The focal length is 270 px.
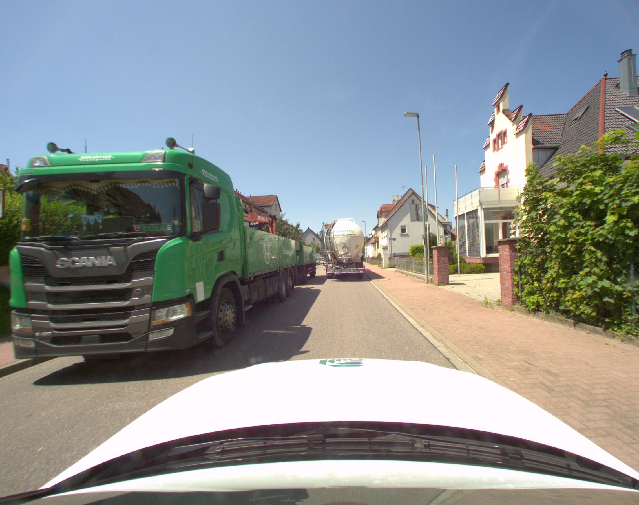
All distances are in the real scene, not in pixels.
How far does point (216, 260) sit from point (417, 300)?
6.34 meters

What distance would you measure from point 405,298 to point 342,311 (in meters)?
2.84

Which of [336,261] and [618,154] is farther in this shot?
[336,261]

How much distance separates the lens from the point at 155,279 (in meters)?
4.21

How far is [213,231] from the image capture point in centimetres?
474

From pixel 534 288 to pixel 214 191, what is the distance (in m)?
6.76

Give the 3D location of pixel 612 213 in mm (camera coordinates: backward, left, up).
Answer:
(-4704, -5400, 715)

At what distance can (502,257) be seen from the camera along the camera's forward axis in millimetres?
6562

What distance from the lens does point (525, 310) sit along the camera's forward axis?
19.2 feet

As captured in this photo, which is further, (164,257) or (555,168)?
(555,168)

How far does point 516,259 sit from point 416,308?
265 cm

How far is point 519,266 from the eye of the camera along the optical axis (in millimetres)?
6157

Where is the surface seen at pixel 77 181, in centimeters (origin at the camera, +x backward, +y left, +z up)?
(-449, 373, 108)

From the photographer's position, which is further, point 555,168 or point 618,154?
point 555,168

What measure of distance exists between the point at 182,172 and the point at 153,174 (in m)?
0.79

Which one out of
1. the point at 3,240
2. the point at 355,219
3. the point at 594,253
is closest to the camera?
the point at 594,253

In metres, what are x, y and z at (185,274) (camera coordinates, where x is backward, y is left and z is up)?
(-4.25, 2.00, -0.33)

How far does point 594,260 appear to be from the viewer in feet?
14.2

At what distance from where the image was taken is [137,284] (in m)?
4.30

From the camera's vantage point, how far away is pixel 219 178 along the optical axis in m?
5.15

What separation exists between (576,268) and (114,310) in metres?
7.65

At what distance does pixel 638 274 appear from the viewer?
12.7 feet

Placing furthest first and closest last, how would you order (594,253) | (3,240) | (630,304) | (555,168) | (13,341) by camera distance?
(3,240), (13,341), (555,168), (594,253), (630,304)
